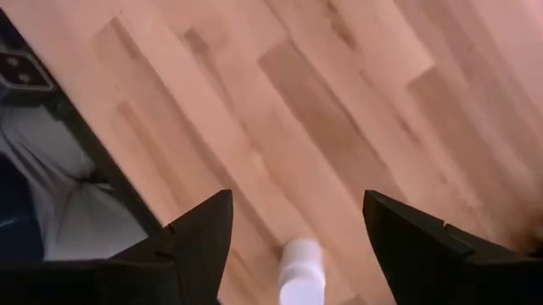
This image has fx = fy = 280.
Query: Work out how far left or right the spot at (302, 270) is from the claw. In centimeters, please. Leave out the unit. Count right as positive.
Result: 1.1
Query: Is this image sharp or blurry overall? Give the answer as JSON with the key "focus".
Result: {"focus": "blurry"}
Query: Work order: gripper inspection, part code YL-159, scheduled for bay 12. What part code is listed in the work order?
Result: YL-159
Query: Tell me how much farther the gripper must advance to line up with the spot at (302, 270). In centimeters, please. Leave out the unit.
Result: 8.3
Query: Based on the hand-eye camera, up or down to aim at the spot at (302, 270)?
Result: down
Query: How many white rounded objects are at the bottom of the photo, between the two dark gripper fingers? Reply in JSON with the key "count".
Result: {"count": 1}
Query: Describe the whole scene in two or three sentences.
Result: A wooden surface with planks in lighter and darker tones fills most of the view, seen from above at an angle. Two dark gripper fingers reach in from the bottom edge with a white, rounded object between them. Along the left side there is a dark edge with greyish fabric-like material beyond it.
